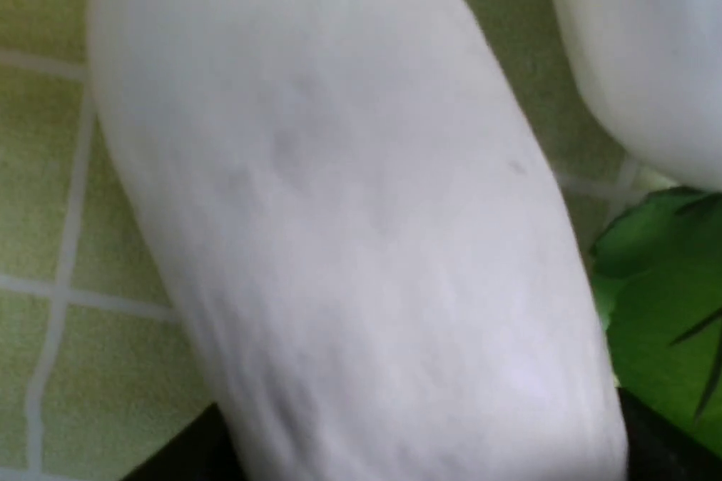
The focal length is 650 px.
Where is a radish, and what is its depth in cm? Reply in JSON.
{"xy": [337, 177], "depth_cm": 7.2}
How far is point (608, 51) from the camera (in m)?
0.086
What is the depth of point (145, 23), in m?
0.073
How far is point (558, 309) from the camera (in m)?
0.078
